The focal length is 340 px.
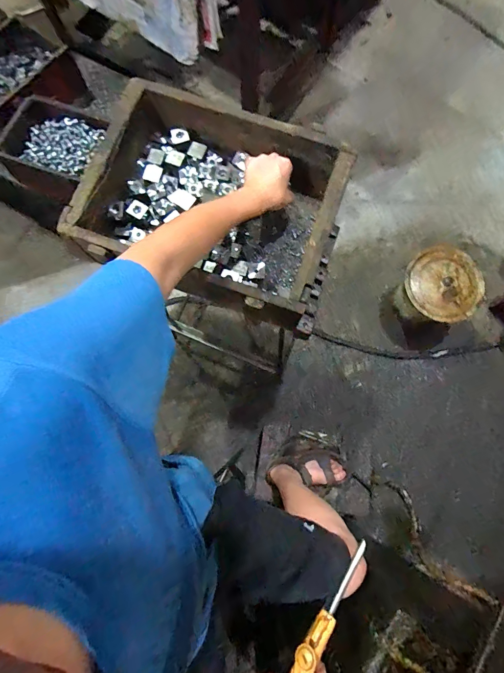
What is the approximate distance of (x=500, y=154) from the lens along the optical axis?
4.823 feet

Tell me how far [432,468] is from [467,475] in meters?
0.116

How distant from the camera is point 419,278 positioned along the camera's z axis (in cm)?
114.0

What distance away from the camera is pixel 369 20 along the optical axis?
5.367 feet

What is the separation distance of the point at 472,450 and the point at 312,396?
63.1 centimetres

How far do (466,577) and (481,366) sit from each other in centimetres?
73.8

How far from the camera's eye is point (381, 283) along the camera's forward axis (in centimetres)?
139.7

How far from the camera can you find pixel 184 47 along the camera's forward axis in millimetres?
1215

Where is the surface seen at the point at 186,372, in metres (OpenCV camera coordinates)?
(-0.248, 0.138, 1.275)

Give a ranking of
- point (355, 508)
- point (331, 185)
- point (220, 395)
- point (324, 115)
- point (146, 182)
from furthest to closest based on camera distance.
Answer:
point (324, 115) → point (220, 395) → point (355, 508) → point (146, 182) → point (331, 185)

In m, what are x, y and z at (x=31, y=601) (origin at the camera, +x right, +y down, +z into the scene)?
(-0.117, 0.141, 0.179)

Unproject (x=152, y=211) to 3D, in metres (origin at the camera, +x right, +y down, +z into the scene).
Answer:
(-0.173, -0.217, 0.586)

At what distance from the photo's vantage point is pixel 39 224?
1668 millimetres

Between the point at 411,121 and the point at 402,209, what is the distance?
2.420 ft

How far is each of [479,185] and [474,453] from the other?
44.94 inches

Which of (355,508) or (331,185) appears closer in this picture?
(331,185)

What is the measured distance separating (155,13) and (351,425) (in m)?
1.543

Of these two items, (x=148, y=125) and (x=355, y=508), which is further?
(x=355, y=508)

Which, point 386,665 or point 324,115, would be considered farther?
point 324,115

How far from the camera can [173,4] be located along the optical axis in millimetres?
1056

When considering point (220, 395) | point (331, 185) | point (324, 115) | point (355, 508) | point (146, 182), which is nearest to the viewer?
point (331, 185)

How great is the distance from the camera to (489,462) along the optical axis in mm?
1223

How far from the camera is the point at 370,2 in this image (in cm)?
180.6
